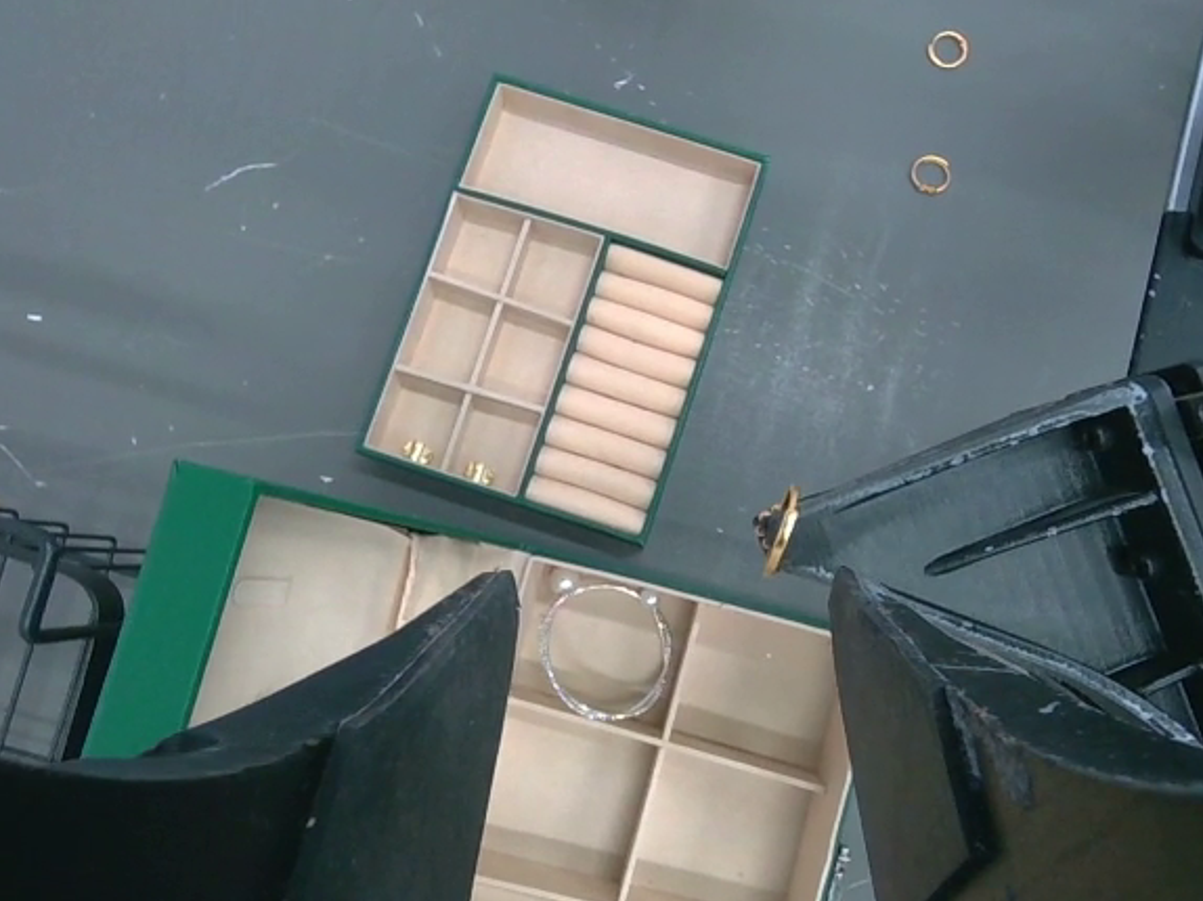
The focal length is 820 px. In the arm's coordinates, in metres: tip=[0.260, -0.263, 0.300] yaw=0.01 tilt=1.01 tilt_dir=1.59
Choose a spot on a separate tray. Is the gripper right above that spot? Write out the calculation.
Separate tray: pixel (613, 162)
Going straight down, the gripper lands at: (689, 601)
Offset right in the picture ≈ -0.041 m
Offset up in the picture ≈ 0.238 m
Picture right, in the arm's axes = (cos(yaw), sin(yaw)) = (cos(0.01), sin(0.01)) = (1.000, 0.010)
Picture up, in the arm's axes = (-sin(yaw), cos(yaw)) = (-0.010, 1.000)
Move = offset right × picture right + offset up × picture up = -0.041 × (1.000, 0.010) + 0.238 × (-0.010, 1.000) = (-0.043, 0.238) m
Target = tip + move = (0.260, -0.263) + (-0.043, 0.238) = (0.217, -0.025) m
Length of the move = √((-0.043)² + 0.238²) = 0.242 m
Lined up (within 0.02 m)? 0.242 ≥ 0.02, so no
